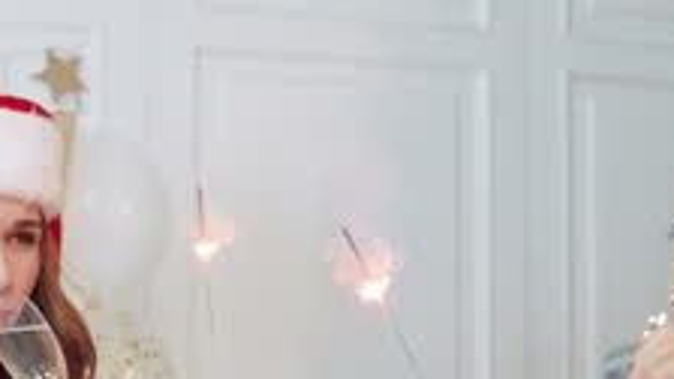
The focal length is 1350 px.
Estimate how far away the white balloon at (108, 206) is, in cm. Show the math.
Edges: (117, 138), (105, 300)
Real span ≈ 30.4 cm
Span in pixels = √((117 − 105)² + (300 − 138)²) = 162 px
Depth = focal length × real span ÷ span in pixels = 1350 × 30.4 ÷ 162 = 253.3 cm
